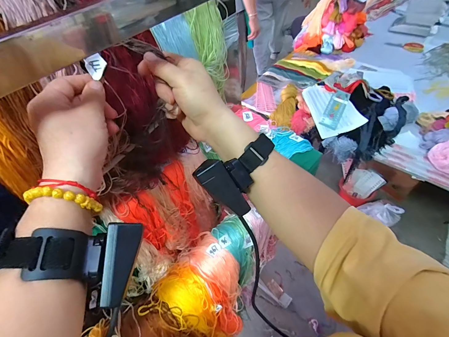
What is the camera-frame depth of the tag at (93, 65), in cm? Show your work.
Edges: (84, 58), (100, 79)
Real span parallel to the image plane ≈ 2.7 cm
Span in pixels = √((100 − 84)² + (79 − 58)²) = 26 px
Focal length ≈ 240 px
Distance from the camera = focal length × real span / span in pixels = 240 × 2.7 / 26 = 24.9 cm
